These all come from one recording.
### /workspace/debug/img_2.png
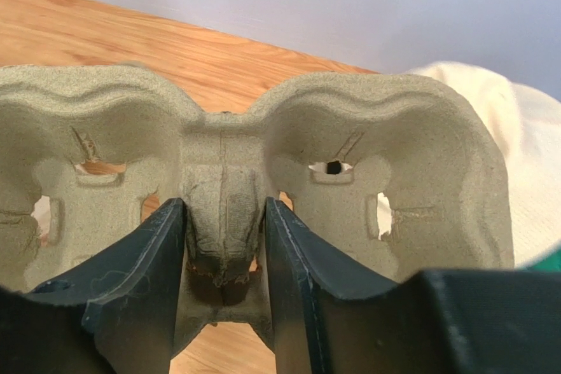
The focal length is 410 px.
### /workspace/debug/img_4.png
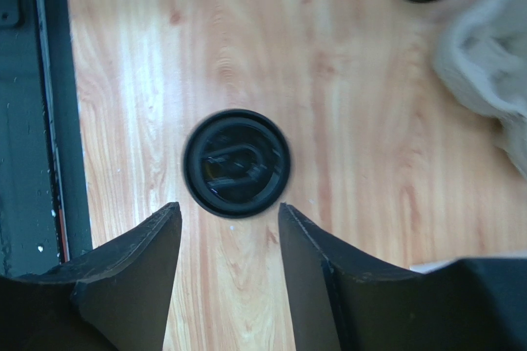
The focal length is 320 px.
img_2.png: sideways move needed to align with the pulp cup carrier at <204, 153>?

Left 6mm

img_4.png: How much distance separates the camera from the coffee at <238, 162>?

240mm

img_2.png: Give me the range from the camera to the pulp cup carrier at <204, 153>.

139mm

